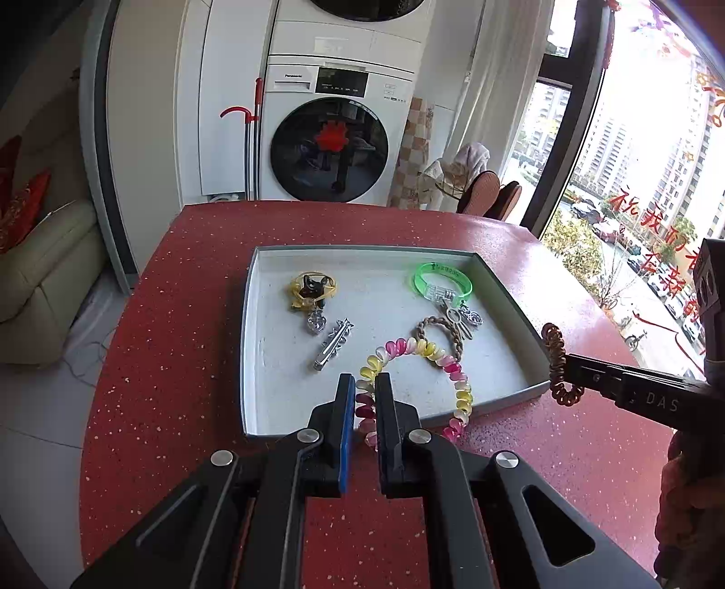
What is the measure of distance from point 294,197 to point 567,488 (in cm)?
128.0

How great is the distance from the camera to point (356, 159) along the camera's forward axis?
3.520ft

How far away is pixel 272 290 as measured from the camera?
290mm

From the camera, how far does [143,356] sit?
0.20 metres

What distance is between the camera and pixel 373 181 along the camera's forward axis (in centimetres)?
117.7

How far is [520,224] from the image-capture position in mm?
1046

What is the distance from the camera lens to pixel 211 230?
0.36 metres

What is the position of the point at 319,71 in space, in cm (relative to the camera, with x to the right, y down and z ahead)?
(-17.2, -89.3, 75.4)

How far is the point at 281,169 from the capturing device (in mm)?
1029

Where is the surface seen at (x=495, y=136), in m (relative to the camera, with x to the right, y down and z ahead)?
(0.545, -0.732, 0.921)

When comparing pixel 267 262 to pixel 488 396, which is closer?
pixel 488 396

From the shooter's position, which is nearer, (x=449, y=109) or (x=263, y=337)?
(x=263, y=337)

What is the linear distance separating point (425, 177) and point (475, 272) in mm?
789

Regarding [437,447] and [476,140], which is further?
[476,140]

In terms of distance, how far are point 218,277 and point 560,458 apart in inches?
16.61

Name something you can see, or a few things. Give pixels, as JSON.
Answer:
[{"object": "pink-yellow coil bracelet", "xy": [457, 385]}]

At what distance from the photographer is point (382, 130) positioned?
1.00 metres

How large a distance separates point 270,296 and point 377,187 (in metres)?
1.10
